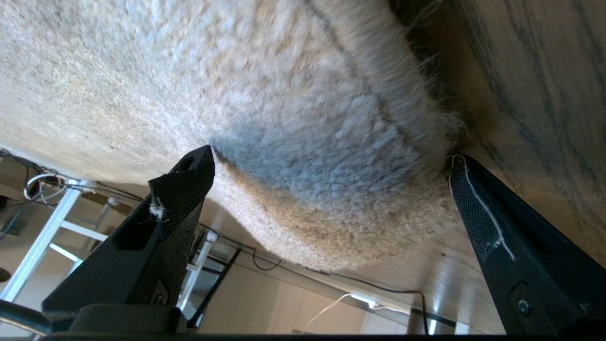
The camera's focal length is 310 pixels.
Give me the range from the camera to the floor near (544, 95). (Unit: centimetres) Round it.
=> 8 cm
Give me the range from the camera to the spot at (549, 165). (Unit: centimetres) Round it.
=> 10 cm
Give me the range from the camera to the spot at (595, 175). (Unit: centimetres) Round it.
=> 10 cm
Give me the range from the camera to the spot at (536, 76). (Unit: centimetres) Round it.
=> 8 cm
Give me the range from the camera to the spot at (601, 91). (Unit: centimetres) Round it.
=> 7 cm
